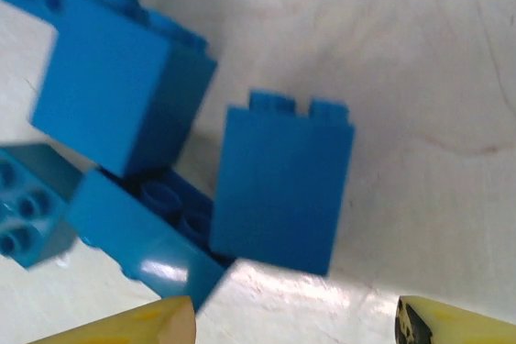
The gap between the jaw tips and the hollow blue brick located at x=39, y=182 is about 9.4 cm.
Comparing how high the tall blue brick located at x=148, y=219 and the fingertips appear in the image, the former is higher.
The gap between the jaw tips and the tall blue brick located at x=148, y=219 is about 4.7 cm.
